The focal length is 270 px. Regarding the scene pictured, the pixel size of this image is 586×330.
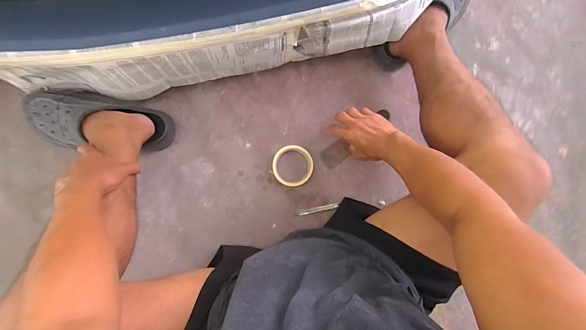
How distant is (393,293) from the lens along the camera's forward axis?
1.070ft

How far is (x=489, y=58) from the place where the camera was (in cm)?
70.2

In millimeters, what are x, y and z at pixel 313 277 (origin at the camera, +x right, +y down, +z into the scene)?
(28, 151, 367)

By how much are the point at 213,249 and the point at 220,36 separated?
0.442 metres

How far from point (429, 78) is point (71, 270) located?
661 millimetres

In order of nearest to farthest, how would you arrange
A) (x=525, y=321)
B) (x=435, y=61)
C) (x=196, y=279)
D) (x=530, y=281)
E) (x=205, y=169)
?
(x=525, y=321)
(x=530, y=281)
(x=196, y=279)
(x=435, y=61)
(x=205, y=169)

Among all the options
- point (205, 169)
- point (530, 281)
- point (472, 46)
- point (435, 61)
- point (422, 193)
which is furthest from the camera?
point (472, 46)

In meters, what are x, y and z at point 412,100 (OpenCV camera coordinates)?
(0.296, -0.159, 0.674)

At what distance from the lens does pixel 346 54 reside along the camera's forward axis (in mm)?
675

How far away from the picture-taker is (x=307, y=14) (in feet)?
1.554

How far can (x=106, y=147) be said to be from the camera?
0.505m

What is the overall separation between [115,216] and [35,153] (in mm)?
361

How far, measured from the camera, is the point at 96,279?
0.315m

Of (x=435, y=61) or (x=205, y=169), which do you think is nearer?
(x=435, y=61)

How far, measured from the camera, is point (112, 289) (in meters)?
0.325

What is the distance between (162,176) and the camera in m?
0.621

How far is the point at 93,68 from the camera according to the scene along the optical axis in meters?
0.469

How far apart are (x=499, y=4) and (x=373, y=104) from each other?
0.448 meters

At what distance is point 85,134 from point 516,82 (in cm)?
100.3

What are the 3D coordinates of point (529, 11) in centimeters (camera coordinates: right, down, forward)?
(63.2, -41.1, 72.9)

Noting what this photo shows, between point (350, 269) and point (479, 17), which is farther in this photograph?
point (479, 17)

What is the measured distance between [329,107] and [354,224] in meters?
0.291

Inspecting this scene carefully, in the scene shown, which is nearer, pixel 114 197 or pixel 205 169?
pixel 114 197
